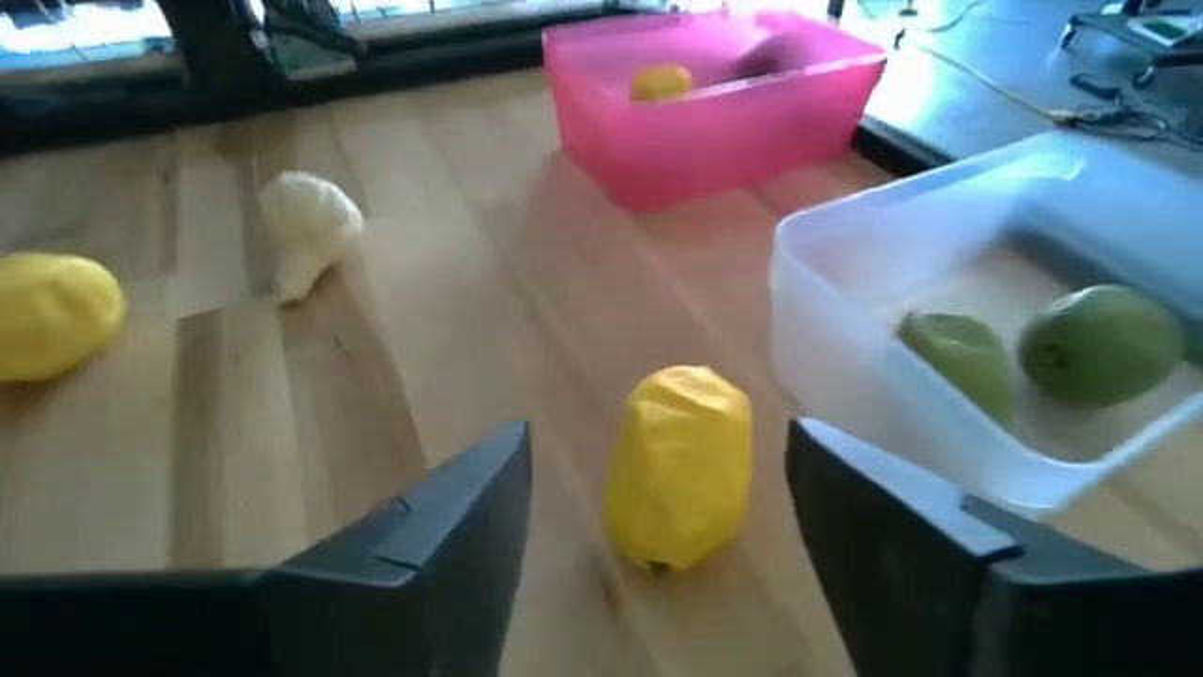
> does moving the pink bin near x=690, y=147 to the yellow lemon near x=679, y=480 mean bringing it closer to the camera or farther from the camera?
Closer
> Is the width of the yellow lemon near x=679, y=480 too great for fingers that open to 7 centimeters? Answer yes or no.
No
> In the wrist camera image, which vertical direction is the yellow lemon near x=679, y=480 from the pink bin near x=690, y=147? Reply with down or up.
Down
